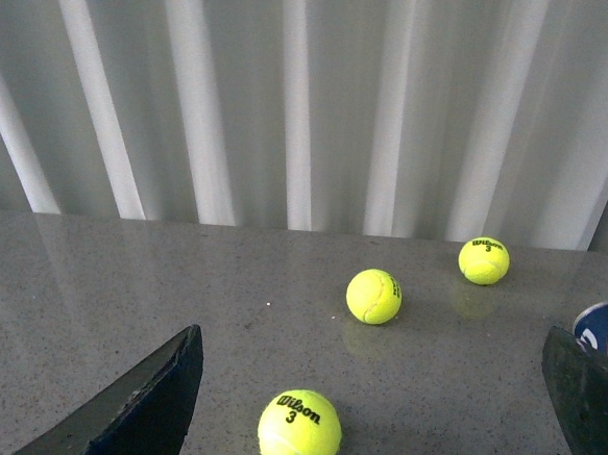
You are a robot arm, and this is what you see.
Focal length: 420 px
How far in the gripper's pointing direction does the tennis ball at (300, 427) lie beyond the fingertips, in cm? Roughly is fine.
13 cm
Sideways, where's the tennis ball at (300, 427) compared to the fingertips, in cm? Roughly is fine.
Left by 3 cm
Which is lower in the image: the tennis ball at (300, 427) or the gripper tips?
The tennis ball at (300, 427)
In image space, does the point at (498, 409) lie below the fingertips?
Yes
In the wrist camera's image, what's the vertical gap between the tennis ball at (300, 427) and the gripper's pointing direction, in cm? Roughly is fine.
Down by 21 cm
